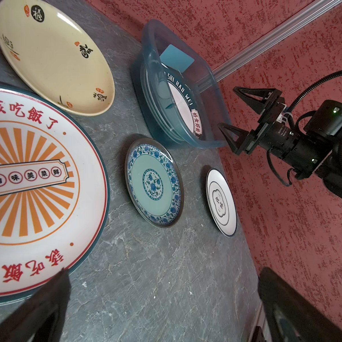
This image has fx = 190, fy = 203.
Input: Would you need to slide right to line up with the sunburst plate at x=5, y=183? Write 1 for yes and 0 for no.
Output: 0
Input: please estimate depth for the sunburst plate at x=5, y=183
Output: 0.176 m
